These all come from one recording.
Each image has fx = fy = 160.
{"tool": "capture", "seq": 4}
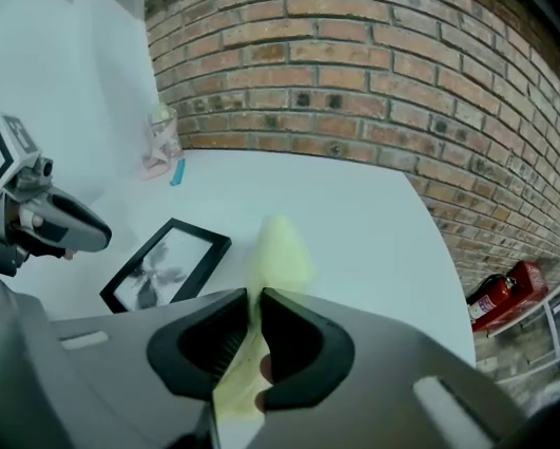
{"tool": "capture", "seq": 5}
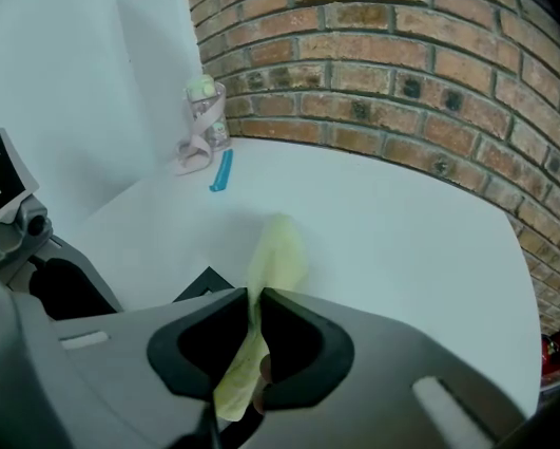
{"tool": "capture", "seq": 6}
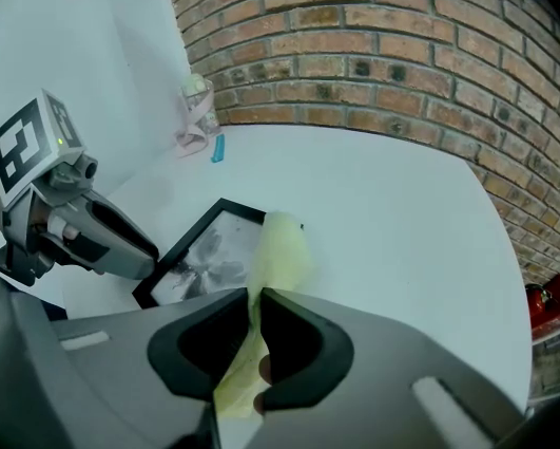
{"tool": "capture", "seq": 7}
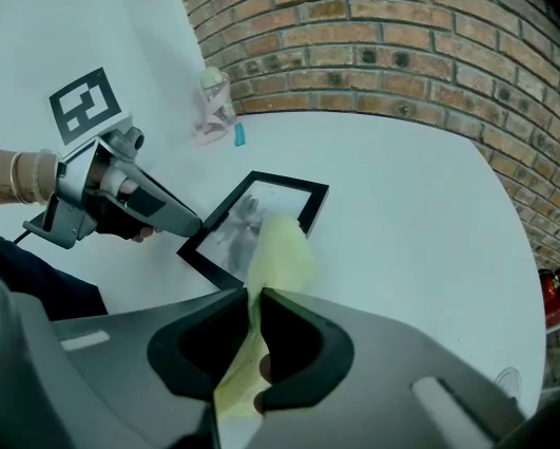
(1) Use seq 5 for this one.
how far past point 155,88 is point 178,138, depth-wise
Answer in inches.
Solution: 4.8 inches
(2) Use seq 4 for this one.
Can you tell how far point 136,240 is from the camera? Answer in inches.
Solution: 7.6 inches
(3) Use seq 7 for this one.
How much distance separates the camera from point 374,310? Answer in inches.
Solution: 4.4 inches
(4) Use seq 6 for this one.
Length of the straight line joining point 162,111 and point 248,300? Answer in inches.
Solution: 22.3 inches
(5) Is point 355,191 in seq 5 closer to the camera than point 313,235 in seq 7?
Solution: No
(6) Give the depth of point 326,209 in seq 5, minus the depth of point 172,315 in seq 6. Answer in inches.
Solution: 5.5 inches
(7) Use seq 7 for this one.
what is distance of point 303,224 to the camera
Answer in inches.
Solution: 6.2 inches
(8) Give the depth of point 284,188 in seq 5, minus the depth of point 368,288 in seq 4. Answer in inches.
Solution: 2.6 inches
